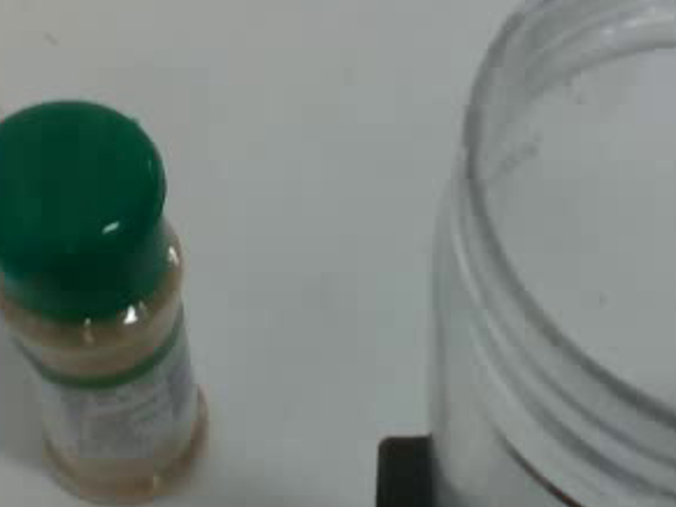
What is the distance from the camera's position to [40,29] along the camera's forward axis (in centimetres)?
42.2

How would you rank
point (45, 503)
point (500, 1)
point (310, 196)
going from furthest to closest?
point (500, 1)
point (310, 196)
point (45, 503)

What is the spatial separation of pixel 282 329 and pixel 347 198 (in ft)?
0.149

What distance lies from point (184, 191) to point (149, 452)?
0.303 ft

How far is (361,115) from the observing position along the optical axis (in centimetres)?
40.2

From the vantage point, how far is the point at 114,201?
10.21 inches

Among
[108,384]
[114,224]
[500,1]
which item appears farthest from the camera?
[500,1]

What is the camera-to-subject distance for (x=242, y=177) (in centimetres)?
38.9

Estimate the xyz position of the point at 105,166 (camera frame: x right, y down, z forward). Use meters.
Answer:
(-0.042, -0.016, 0.263)

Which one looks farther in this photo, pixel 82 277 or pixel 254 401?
pixel 254 401

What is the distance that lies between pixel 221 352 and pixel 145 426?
0.166 ft

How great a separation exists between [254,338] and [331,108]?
0.080 m

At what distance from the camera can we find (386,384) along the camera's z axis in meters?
0.350

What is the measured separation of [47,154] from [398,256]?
13.1 cm

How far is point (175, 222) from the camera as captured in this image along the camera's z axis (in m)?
0.381

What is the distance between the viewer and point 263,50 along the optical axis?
1.368 ft

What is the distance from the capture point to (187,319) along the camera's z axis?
1.189ft

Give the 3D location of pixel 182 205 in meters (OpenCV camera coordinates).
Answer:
(-0.042, -0.013, 0.384)

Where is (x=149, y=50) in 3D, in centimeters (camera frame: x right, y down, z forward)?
(-5.4, -5.9, 41.7)

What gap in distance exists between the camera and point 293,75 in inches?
16.18

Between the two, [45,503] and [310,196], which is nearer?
[45,503]

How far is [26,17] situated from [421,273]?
0.145 m

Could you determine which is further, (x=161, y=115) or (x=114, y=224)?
(x=161, y=115)
